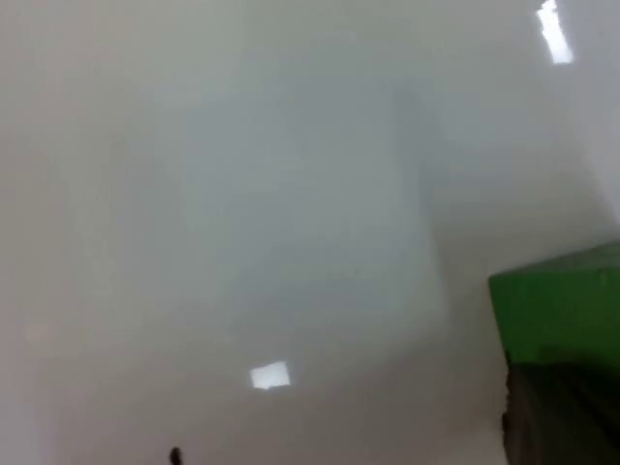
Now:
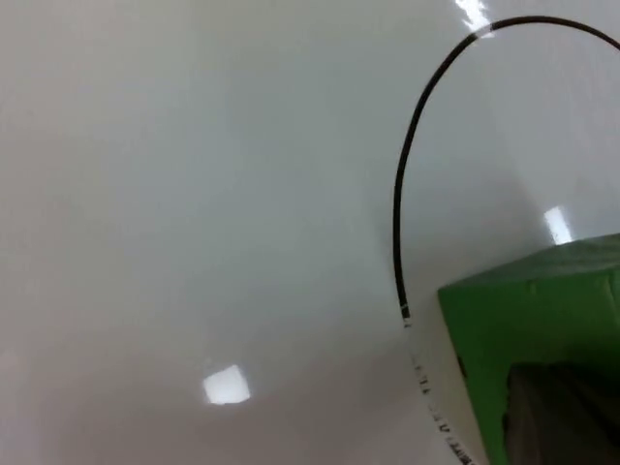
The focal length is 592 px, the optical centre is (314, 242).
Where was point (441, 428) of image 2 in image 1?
out of view
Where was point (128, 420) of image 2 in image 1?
[418, 355]
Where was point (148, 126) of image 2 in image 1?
[447, 97]
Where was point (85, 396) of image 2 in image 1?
[388, 327]
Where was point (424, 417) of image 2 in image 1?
out of view
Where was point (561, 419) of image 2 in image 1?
on the gripper
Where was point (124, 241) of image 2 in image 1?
[423, 197]
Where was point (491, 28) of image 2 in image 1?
out of view
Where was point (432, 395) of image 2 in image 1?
out of view
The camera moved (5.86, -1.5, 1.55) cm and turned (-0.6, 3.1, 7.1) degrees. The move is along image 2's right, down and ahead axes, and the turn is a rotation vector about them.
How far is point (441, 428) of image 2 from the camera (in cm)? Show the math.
Match in image 1: out of view, so can't triangulate
Depth ≈ 15.5 cm
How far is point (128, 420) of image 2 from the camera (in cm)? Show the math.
Match in image 1: (418, 355)
Lens distortion: small
Corrected for the turn = (418, 355) rotated by (0.6, -3.1, -7.1) degrees = (398, 336)
Shift in x = 398 − 128 = 270 px
Pixels from centre = 398 − 314 = 84 px
Depth = (focal length × move right − pixels from centre × move ahead) / shift = (592 × 5.86 − 84 × 1.55) / 270 = (3469.12 − 130.2) / 270 = 3338.92 / 270 = 12.4 cm
